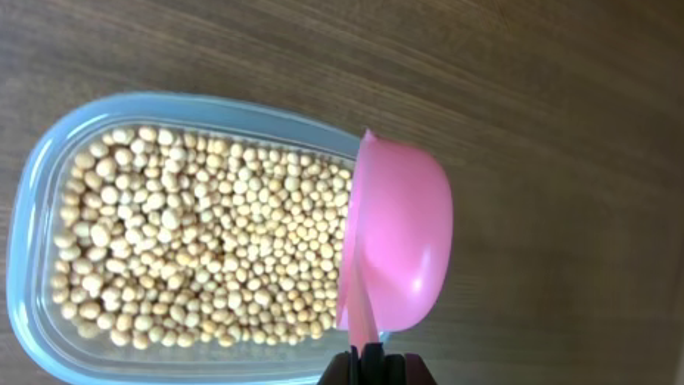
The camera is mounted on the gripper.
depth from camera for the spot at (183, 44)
0.254 m.

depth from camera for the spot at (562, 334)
0.387 m.

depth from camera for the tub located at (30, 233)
0.177 m.

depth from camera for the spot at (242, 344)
0.230 m.

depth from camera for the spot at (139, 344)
0.207 m.

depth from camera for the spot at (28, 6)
0.228 m.

